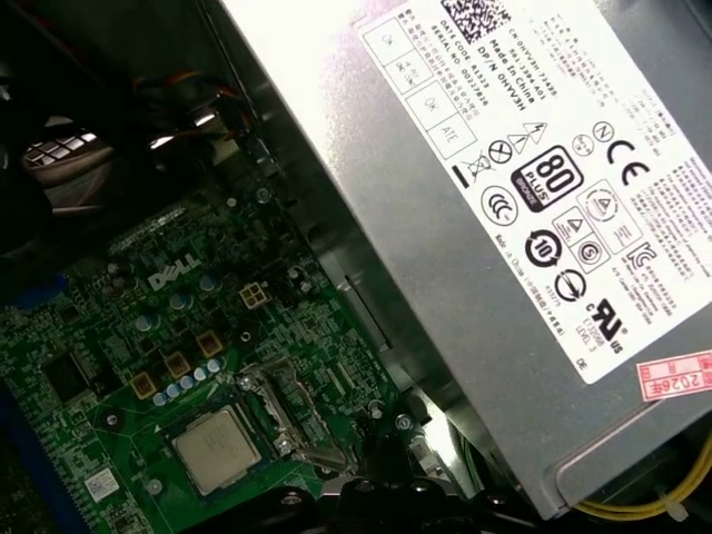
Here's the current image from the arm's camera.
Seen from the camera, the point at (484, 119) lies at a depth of 82 millimeters.
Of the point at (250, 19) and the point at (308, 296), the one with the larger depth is the point at (308, 296).
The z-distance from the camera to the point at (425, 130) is 81 millimeters.
